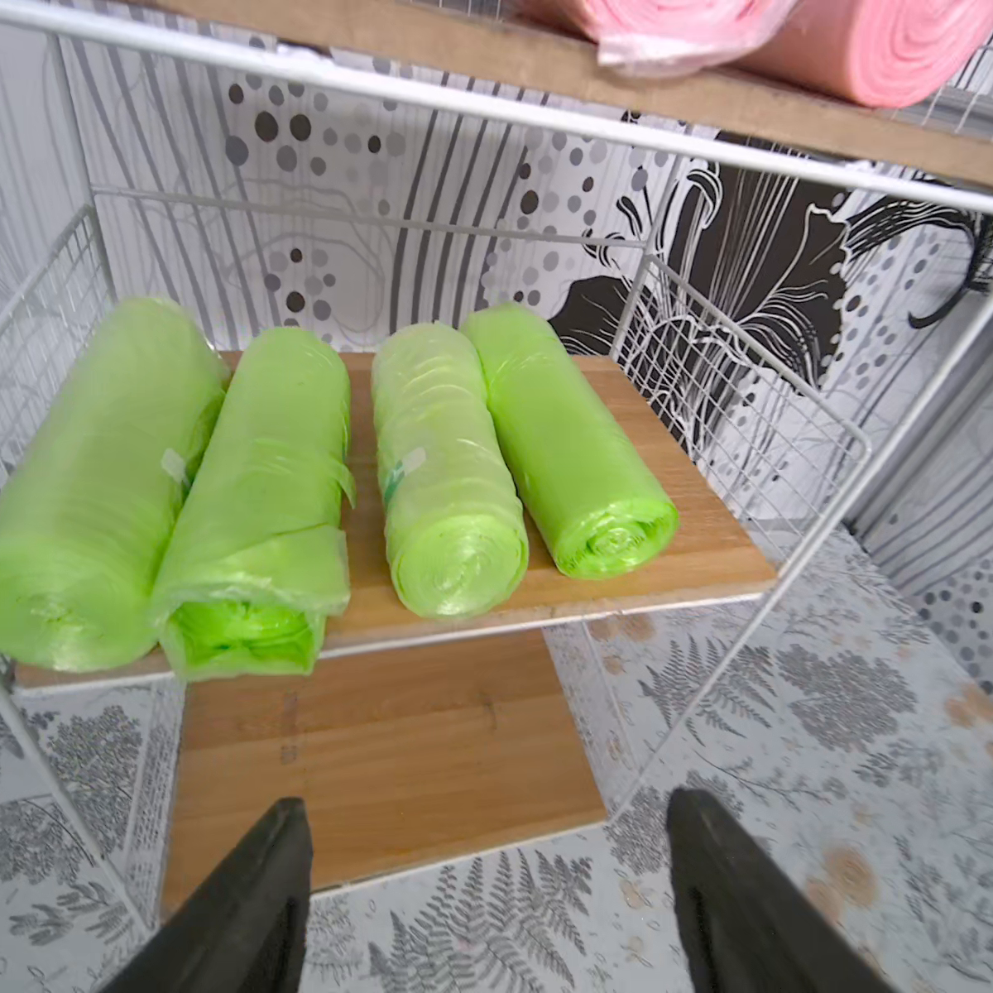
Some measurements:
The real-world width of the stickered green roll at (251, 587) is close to 5 cm.
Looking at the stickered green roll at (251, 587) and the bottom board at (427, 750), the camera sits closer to the stickered green roll.
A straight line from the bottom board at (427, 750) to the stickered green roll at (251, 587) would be 31 cm long.
